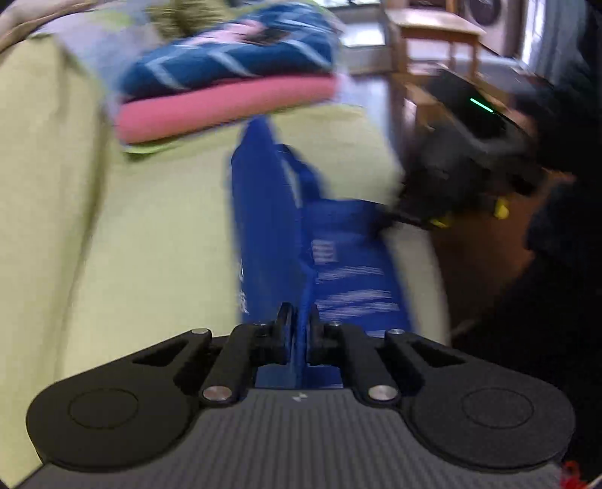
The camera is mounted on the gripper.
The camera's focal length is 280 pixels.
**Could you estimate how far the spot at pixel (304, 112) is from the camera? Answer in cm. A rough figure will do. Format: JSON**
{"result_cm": 53}

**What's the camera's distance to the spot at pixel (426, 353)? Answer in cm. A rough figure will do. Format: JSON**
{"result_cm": 8}

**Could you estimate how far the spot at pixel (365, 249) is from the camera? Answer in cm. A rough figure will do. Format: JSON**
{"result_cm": 32}

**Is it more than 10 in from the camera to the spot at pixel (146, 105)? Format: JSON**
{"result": true}

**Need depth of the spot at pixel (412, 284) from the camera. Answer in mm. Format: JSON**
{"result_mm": 301}

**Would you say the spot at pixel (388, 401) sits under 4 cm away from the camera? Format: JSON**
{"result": false}

